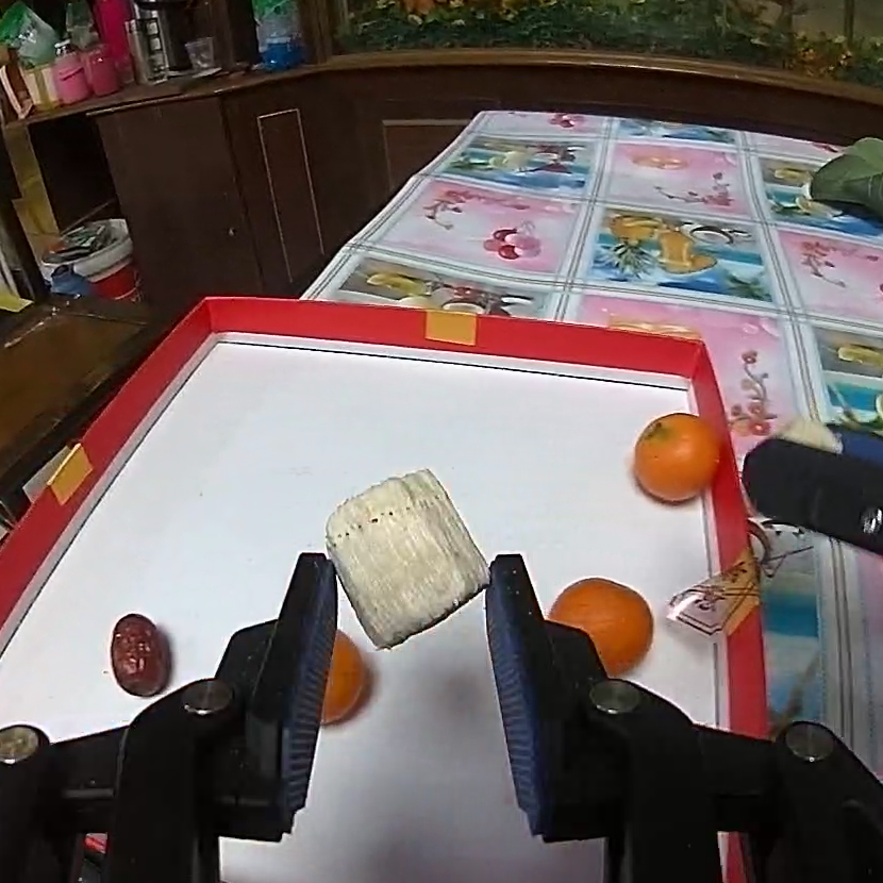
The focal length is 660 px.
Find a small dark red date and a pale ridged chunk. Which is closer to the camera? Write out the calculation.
Small dark red date: pixel (138, 651), depth ≈ 18.7 cm
Pale ridged chunk: pixel (406, 570), depth ≈ 11.1 cm
Depths: 11.1 < 18.7
Closer: pale ridged chunk
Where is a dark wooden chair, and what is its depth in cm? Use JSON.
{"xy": [14, 383], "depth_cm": 87.3}
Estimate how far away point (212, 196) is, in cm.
150.0
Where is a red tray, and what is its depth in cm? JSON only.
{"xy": [729, 587], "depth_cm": 18.6}
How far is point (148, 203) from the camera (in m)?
1.57
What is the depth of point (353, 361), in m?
0.33
